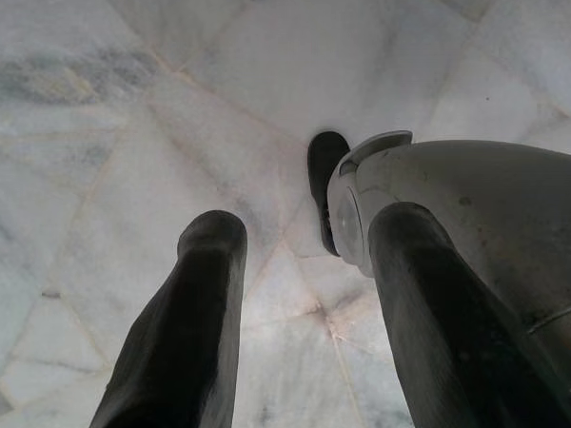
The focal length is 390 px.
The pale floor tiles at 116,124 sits 58.2 cm from the camera.
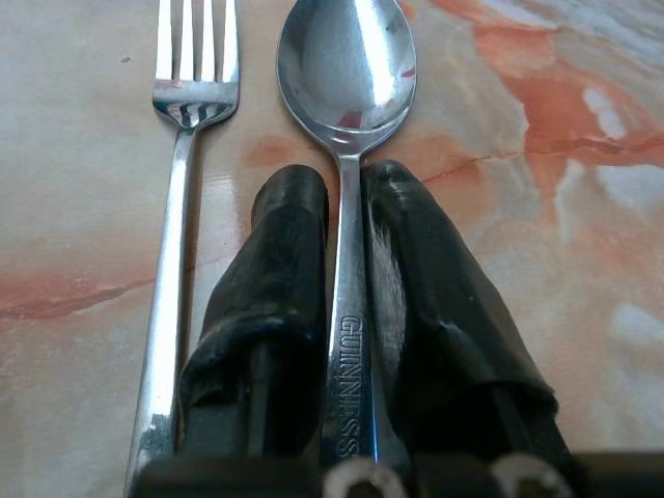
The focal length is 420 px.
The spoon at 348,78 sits 11.6 cm from the camera.
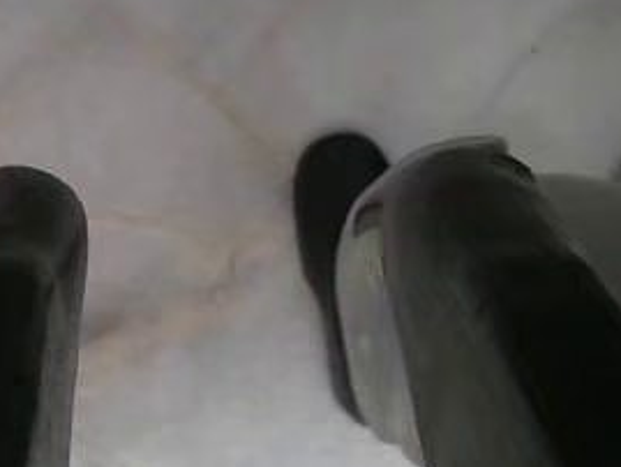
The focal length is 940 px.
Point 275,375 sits 62.8 cm from the camera.
